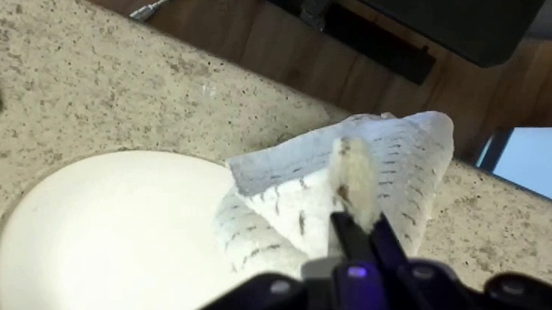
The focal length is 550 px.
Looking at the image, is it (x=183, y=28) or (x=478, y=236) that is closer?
(x=478, y=236)

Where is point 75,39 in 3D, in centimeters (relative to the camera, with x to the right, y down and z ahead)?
(-20.5, -11.8, 56.1)

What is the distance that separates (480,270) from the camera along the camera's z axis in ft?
1.78

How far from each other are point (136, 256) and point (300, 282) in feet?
1.64

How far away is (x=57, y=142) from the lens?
56.8 cm

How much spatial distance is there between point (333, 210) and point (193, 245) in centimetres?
42.6

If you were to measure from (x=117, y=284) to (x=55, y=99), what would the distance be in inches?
8.27

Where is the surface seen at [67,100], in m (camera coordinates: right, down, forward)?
(-0.216, -0.057, 0.564)

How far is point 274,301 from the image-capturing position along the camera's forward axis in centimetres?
11.3

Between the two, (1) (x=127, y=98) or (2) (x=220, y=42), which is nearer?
(1) (x=127, y=98)

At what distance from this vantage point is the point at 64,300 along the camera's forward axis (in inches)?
23.56

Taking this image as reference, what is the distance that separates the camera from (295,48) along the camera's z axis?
4.802 ft

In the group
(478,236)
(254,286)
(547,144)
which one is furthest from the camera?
(547,144)

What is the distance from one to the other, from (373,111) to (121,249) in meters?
0.98

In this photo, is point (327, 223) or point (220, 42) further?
point (220, 42)

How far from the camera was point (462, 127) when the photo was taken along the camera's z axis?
1.43 m

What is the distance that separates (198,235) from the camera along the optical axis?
0.58 metres

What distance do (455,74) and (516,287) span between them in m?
1.39

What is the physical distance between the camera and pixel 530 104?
142.1cm

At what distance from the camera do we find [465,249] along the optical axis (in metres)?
0.54

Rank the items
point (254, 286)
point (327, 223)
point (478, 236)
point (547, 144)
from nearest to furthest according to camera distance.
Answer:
point (254, 286), point (327, 223), point (478, 236), point (547, 144)

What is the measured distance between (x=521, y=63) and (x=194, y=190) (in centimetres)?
113.5

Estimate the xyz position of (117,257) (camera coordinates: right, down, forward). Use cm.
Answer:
(-17.4, 11.3, 59.0)
